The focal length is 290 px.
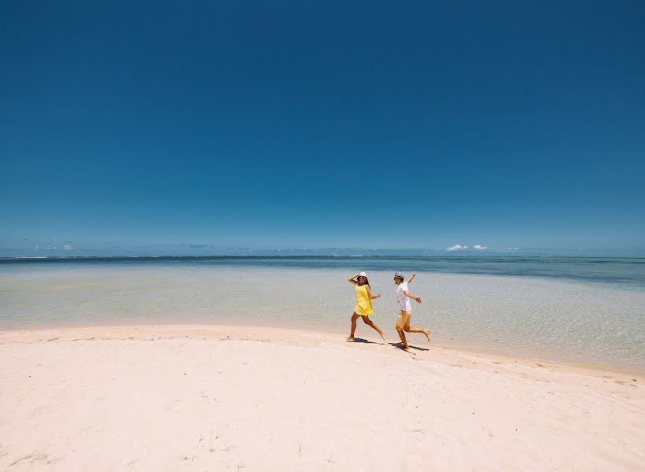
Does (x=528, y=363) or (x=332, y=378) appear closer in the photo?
(x=332, y=378)

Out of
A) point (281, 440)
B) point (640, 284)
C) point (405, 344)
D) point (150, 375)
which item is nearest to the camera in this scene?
point (281, 440)

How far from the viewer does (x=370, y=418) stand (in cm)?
469

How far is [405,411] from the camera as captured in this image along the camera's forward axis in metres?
4.93

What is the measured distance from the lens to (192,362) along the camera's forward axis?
6926 mm

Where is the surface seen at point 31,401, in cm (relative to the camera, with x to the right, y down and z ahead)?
(-504, 286, 502)

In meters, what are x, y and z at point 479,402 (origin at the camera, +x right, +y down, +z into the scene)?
(2.86, 3.04, 5.30)

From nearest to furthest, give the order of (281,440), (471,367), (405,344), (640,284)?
1. (281,440)
2. (471,367)
3. (405,344)
4. (640,284)

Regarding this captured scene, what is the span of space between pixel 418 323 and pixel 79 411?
1137 centimetres

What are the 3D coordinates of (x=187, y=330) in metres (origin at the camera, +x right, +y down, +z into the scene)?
(-5.09, 3.58, 10.97)

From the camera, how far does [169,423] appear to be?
441 centimetres

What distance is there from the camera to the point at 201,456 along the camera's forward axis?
3.75 m

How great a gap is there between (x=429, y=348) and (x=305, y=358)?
14.0ft

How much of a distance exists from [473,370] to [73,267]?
67.3 metres

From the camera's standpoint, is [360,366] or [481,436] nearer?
[481,436]

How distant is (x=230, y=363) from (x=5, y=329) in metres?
11.1

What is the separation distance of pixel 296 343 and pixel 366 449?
5.44 m

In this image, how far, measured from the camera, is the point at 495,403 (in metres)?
5.26

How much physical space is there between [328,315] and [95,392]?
33.4 ft

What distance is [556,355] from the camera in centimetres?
879

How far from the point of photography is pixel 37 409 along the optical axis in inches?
188

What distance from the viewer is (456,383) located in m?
6.12
